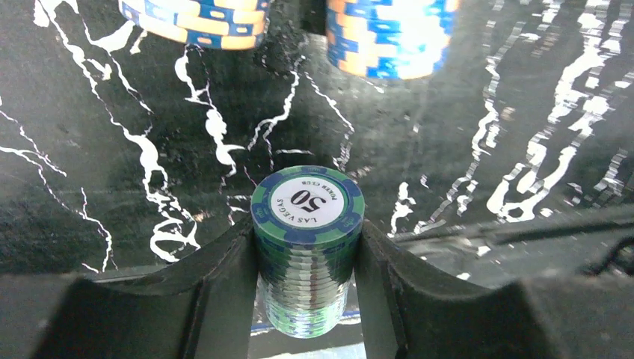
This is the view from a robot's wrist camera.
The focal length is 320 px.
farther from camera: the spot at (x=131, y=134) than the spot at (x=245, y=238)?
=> yes
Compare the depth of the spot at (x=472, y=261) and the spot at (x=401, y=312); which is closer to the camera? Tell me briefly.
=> Should be the spot at (x=401, y=312).
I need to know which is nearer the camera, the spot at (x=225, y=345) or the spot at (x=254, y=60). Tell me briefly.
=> Looks like the spot at (x=225, y=345).
